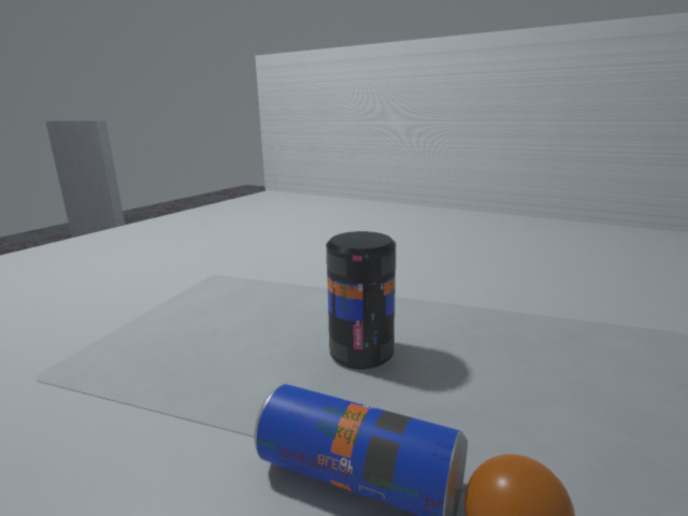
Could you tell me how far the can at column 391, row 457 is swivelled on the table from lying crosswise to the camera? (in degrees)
24°.
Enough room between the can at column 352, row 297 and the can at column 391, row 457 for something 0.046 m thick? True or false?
True.
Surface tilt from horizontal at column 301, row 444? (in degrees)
65°.
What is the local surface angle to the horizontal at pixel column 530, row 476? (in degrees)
9°.
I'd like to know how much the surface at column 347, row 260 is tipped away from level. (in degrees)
90°.
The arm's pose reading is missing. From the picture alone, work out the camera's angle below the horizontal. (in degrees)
19°.
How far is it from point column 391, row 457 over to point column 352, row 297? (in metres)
0.163 m.
